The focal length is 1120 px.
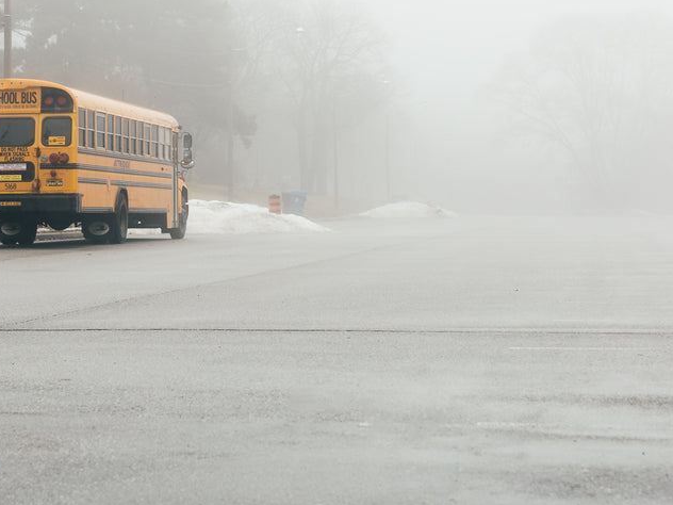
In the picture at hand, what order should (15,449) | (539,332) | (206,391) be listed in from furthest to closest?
1. (539,332)
2. (206,391)
3. (15,449)

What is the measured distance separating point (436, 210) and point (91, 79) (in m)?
20.1

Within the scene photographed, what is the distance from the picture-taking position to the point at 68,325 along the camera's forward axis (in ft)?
30.9

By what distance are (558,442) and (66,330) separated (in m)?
5.10

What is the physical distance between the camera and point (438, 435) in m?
5.23

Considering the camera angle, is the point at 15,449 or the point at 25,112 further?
the point at 25,112

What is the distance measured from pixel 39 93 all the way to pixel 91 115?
1.21 meters

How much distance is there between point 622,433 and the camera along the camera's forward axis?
17.4 ft

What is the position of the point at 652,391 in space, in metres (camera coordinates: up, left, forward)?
(-0.78, -1.76, 6.42)

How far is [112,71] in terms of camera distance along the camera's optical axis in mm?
58543

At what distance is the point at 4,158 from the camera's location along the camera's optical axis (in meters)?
21.6

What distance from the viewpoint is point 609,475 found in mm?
4502

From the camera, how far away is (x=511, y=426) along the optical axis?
5.43 metres

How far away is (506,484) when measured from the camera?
14.3 ft

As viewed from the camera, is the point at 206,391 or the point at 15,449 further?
the point at 206,391

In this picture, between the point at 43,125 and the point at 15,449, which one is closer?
the point at 15,449

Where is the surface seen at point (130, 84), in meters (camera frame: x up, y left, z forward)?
(8.80, 10.80, 58.16)

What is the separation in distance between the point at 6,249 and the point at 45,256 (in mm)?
2596

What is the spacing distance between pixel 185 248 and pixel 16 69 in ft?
125

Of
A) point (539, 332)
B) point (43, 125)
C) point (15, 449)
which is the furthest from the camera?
point (43, 125)

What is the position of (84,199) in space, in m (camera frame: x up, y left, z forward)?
(1.04, 4.98, 21.90)

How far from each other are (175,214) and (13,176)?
6.63 m

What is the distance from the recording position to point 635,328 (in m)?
9.36
